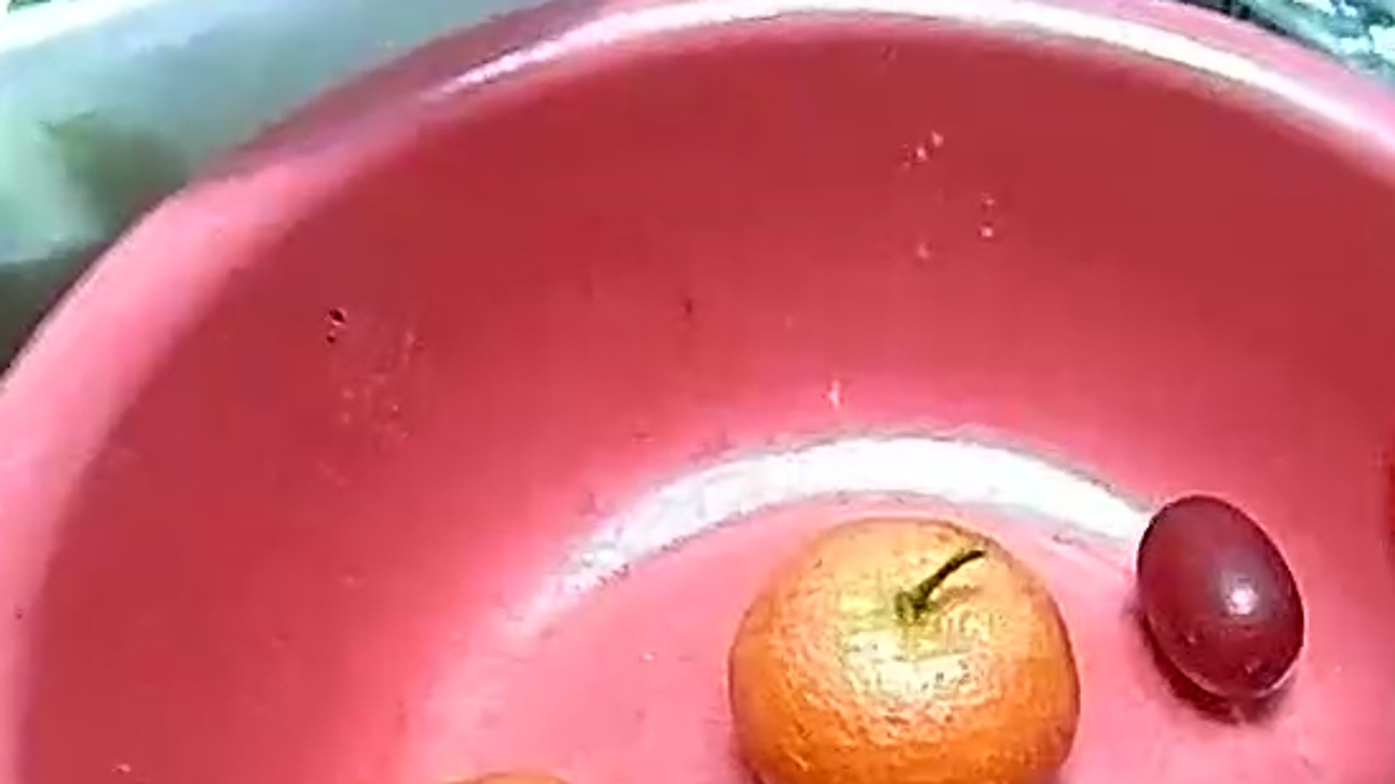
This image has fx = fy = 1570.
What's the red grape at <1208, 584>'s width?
Something like 2.0 centimeters.
